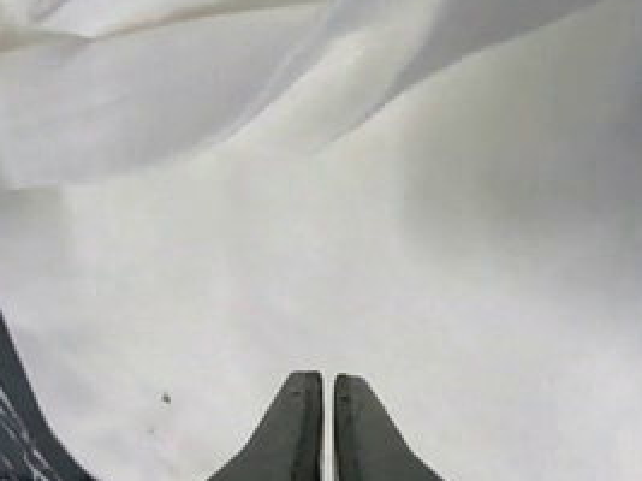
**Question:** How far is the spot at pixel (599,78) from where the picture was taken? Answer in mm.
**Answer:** Somewhere near 136mm.

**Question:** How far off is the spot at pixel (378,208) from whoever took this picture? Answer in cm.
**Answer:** Roughly 17.4cm.

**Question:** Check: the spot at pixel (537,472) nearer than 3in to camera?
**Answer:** no

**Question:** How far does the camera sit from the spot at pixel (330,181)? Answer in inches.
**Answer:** 7.1in.

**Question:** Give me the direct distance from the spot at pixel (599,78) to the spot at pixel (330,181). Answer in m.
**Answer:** That's roughly 0.061m.

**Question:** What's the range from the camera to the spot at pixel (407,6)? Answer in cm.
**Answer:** It's about 12.1cm away.

